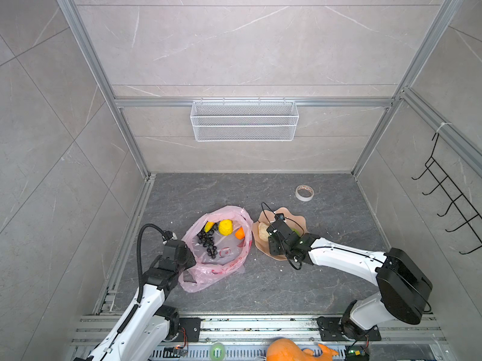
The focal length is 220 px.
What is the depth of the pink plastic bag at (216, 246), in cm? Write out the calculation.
Endpoints: (213, 284), (220, 208)
Real size ≈ 29.9 cm
Size in pixels = √((220 − 213)² + (284 − 208)²) = 76 px
Depth = focal length × real size / size in pixels = 220 × 29.9 / 76 = 86.6 cm
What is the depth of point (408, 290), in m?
0.44
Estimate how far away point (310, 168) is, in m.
1.25
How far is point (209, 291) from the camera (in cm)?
83.3
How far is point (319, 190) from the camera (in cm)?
115.5
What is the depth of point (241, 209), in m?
0.91
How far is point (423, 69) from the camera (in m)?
0.82
